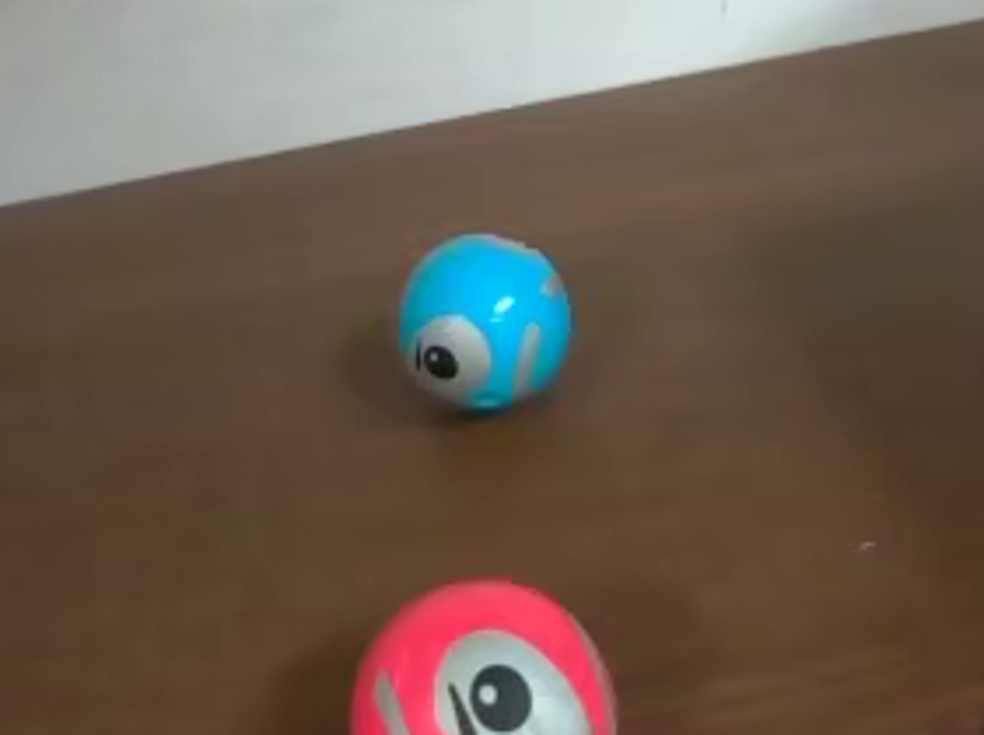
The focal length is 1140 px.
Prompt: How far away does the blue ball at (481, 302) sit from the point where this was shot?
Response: 36.9 cm.

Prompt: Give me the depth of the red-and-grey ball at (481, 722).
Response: 22.6 cm.

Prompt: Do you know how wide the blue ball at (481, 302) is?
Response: 5.8 cm.

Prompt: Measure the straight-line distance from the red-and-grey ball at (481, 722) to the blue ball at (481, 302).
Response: 16.4 cm.

